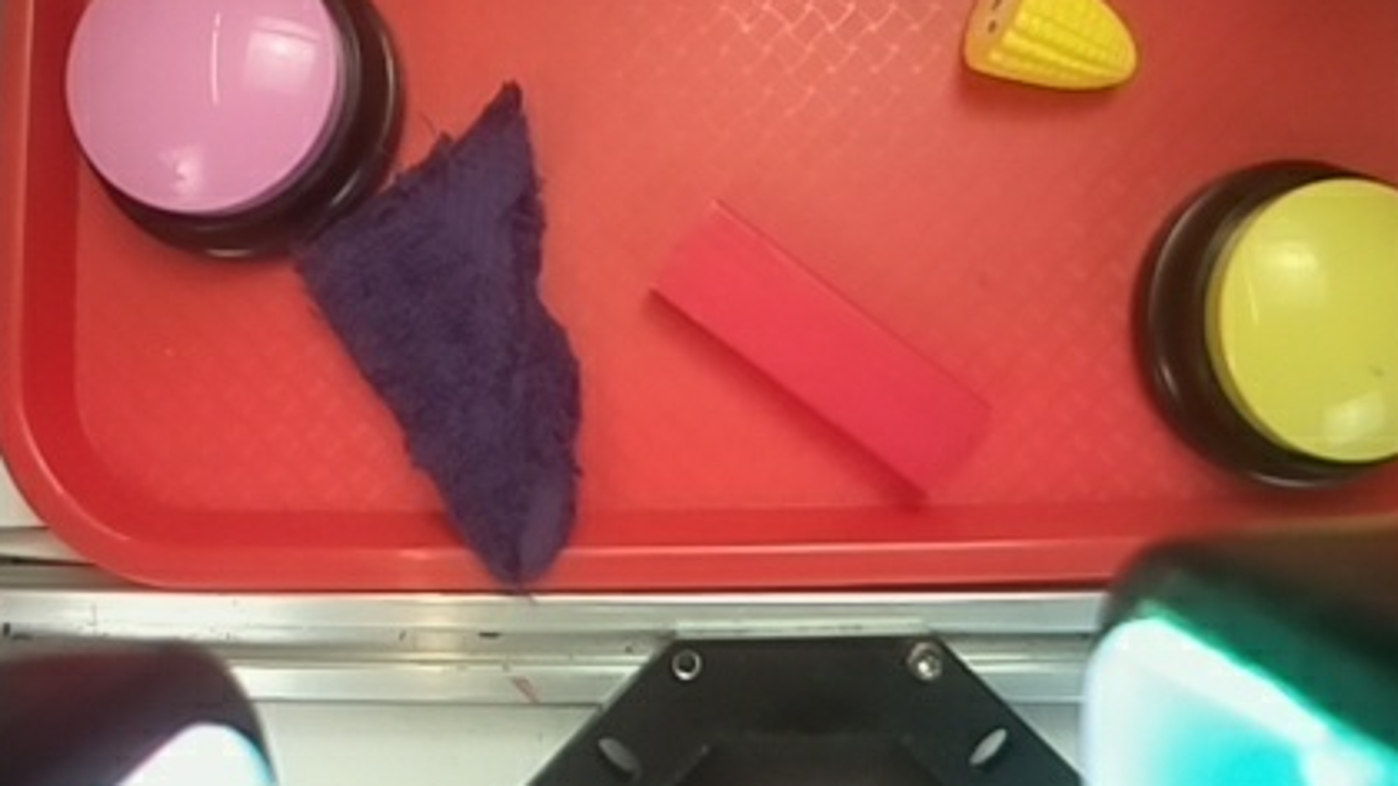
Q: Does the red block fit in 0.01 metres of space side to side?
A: no
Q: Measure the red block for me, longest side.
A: 0.093 metres
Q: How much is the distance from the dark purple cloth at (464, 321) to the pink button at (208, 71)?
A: 0.088 metres
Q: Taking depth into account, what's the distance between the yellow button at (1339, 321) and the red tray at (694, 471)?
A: 0.167 metres
